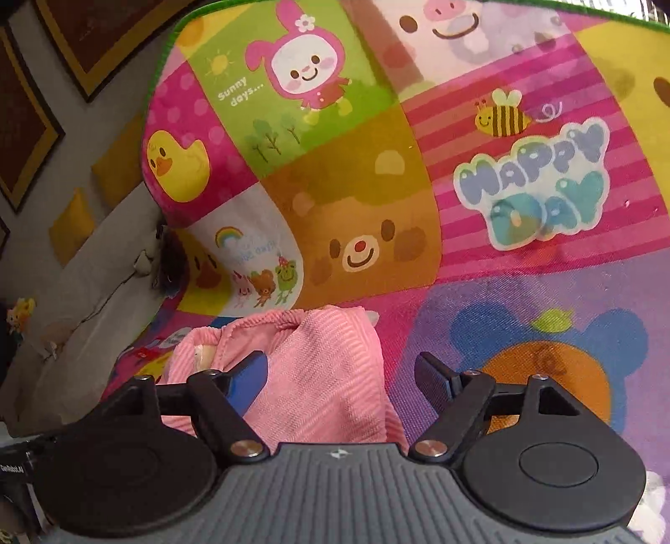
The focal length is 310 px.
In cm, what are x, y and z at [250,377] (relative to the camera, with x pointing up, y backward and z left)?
(-3.6, -11.2, 3.4)

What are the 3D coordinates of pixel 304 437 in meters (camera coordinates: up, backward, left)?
(-0.070, -0.129, 0.016)

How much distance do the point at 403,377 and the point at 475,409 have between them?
110 millimetres

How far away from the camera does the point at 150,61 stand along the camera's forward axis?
842 mm

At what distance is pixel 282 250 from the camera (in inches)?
16.32

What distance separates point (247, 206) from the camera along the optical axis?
0.387 metres

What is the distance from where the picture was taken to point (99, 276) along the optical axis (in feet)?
3.762

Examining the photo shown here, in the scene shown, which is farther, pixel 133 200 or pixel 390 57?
pixel 133 200

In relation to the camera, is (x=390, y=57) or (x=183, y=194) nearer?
(x=390, y=57)

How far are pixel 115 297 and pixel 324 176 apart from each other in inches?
45.11

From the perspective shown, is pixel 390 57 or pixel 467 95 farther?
pixel 390 57

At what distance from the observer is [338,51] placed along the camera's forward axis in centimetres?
26.0

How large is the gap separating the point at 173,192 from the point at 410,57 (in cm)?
36.3

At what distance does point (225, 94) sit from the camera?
0.988ft

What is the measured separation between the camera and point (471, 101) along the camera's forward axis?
228 millimetres

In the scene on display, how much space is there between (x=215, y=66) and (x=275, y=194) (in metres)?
0.185

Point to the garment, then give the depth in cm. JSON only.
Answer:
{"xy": [327, 368], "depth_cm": 15.2}

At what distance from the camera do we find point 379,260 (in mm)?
313
